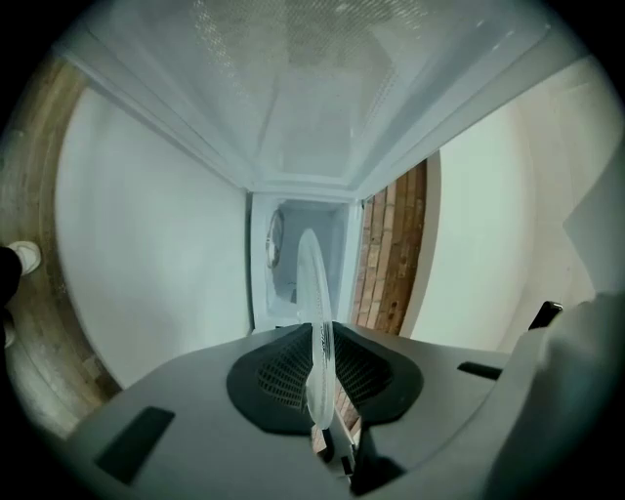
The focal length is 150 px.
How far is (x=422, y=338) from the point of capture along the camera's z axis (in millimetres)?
622

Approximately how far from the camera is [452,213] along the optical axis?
1.755 ft

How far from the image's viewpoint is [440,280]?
57.8cm

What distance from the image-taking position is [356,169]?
0.188 m

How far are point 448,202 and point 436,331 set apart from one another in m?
0.680

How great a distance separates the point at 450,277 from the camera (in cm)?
58.1

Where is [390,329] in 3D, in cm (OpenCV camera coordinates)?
(39.6, 43.5, 69.7)

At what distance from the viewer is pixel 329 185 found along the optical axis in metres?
0.247

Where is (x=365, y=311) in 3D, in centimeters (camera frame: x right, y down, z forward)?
(25.6, 32.4, 72.3)

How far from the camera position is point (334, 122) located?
0.116 metres

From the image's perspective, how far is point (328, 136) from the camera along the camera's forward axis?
0.136 metres

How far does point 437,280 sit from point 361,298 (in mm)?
377

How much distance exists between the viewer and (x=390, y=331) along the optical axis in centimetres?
69.3

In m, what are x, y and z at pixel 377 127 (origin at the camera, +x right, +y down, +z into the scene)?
(0.056, -0.114, 0.108)
